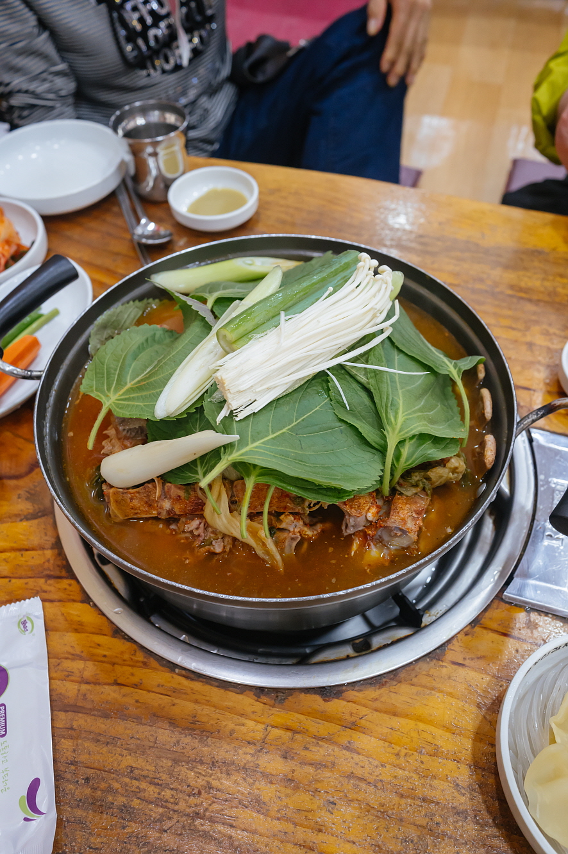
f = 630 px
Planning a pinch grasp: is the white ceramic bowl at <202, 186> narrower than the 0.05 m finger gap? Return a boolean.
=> False
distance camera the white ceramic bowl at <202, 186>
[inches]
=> 24.0 in
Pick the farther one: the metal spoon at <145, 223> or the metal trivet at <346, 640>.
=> The metal spoon
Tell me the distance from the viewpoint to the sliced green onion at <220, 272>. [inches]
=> 17.7 in
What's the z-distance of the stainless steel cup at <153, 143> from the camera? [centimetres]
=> 57.6 cm
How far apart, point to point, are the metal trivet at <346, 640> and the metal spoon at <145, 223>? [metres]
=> 0.405 m
